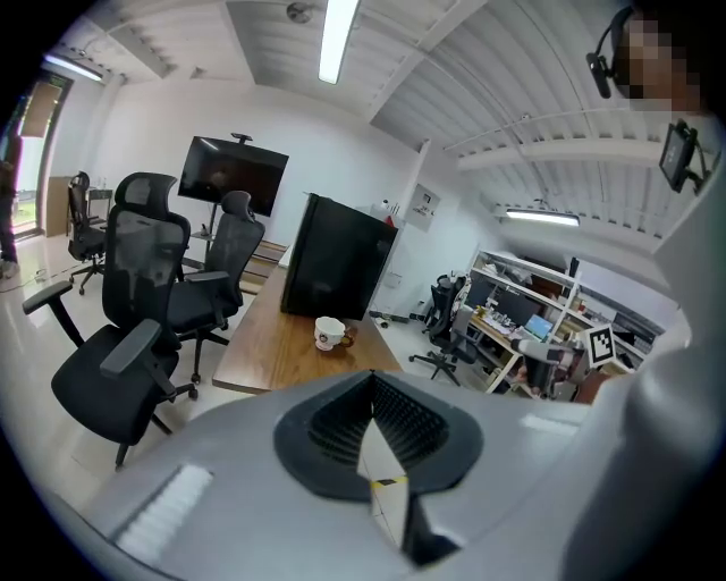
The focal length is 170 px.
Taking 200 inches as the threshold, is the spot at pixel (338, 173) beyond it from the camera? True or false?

False

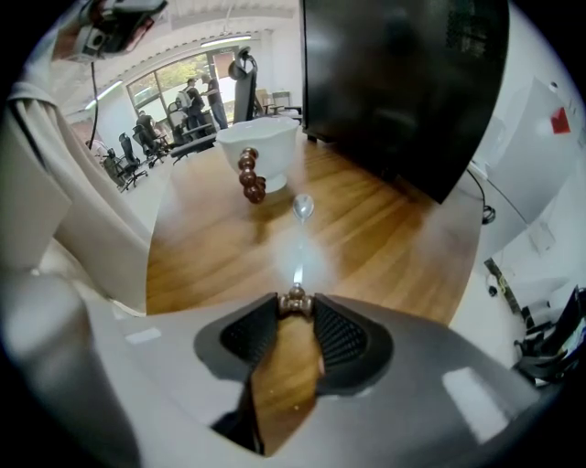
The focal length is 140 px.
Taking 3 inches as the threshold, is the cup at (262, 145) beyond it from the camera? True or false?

True

